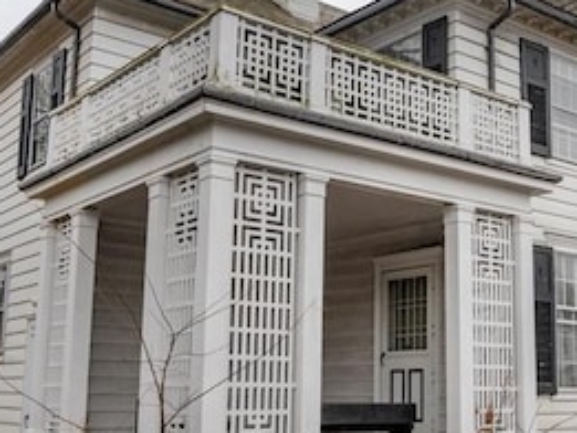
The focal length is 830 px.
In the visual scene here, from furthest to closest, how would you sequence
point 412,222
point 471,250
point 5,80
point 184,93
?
point 5,80 → point 412,222 → point 471,250 → point 184,93

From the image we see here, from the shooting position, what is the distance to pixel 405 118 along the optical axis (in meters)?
9.05

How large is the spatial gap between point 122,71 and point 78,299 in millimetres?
2574

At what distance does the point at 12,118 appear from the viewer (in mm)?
14429

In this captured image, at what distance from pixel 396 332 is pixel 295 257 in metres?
4.61

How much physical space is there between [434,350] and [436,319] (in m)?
0.43

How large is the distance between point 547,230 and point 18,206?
25.9 feet

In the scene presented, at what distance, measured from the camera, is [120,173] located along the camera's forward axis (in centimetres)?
917

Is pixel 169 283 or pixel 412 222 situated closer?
pixel 169 283

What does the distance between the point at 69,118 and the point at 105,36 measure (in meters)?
1.35

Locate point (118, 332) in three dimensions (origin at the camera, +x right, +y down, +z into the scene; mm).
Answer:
(-2253, 1570, 11541)

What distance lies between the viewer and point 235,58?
7.78 metres

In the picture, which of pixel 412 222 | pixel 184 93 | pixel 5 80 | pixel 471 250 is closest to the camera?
pixel 184 93

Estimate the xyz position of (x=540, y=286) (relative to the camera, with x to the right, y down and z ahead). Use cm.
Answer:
(344, 95, 1102)

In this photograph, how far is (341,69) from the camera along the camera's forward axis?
868cm

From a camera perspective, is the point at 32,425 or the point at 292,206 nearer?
the point at 292,206

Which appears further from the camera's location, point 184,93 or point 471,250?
point 471,250

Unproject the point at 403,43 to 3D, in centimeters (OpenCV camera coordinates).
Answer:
(165, -247, 1186)

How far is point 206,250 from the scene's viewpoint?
23.9 feet

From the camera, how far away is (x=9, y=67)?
1442cm

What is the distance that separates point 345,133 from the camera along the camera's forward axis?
8207 mm

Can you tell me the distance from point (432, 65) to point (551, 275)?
3324mm

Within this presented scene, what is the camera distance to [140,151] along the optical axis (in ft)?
28.3
